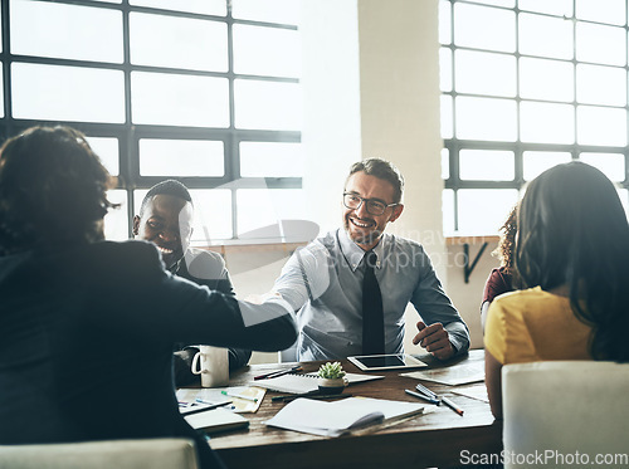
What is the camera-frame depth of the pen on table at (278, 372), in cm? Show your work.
Edge pixels: (253, 378), (302, 368)
Physical size parallel to the image plane ≈ 15.2 cm
Size in the image = sqrt((302 - 253)^2 + (378 - 368)^2) = 50 px
Focal length ≈ 520 px
Distance = focal length * physical size / size in the image = 520 * 15.2 / 50 = 158.1 cm
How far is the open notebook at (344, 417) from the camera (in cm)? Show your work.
Edge pixels: (275, 415), (424, 412)
Physical size parallel to the image plane ≈ 33.4 cm
Size in the image = sqrt((424 - 275)^2 + (415 - 412)^2) = 149 px
Distance = focal length * physical size / size in the image = 520 * 33.4 / 149 = 116.6 cm
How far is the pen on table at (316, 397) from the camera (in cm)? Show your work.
Edge pixels: (271, 399), (352, 396)
Physical size parallel to the image plane ≈ 20.7 cm
Size in the image = sqrt((352 - 271)^2 + (399 - 396)^2) = 81 px
Distance = focal length * physical size / size in the image = 520 * 20.7 / 81 = 132.9 cm
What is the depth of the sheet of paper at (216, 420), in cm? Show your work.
Edge pixels: (187, 422), (243, 416)
Physical size parallel to the image plane ≈ 12.0 cm
Size in the image = sqrt((243 - 187)^2 + (422 - 416)^2) = 56 px
Distance = focal length * physical size / size in the image = 520 * 12.0 / 56 = 111.4 cm
